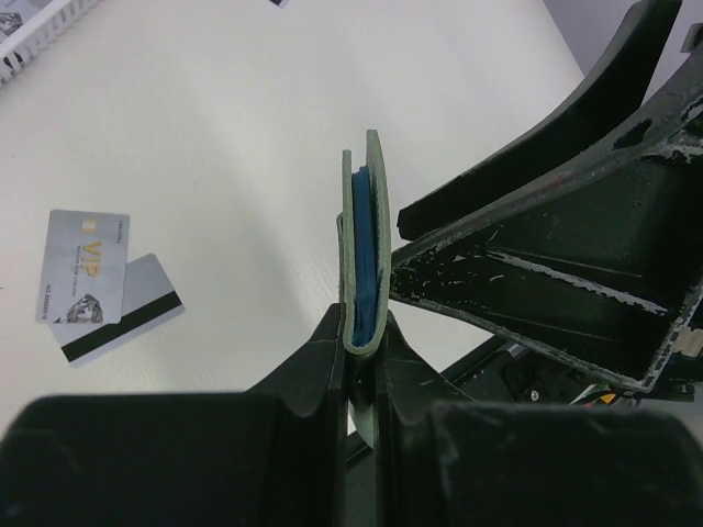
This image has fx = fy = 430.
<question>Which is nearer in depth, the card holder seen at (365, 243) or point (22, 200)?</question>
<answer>Closer: the card holder seen at (365, 243)</answer>
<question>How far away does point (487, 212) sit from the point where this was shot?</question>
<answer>Roughly 12.0 cm.</answer>
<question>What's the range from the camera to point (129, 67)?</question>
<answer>Around 36.4 cm.</answer>
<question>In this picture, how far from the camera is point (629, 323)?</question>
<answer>Approximately 12.0 cm.</answer>
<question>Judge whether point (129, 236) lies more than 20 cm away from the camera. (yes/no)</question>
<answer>yes</answer>
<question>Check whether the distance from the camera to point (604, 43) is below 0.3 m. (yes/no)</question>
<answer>no</answer>
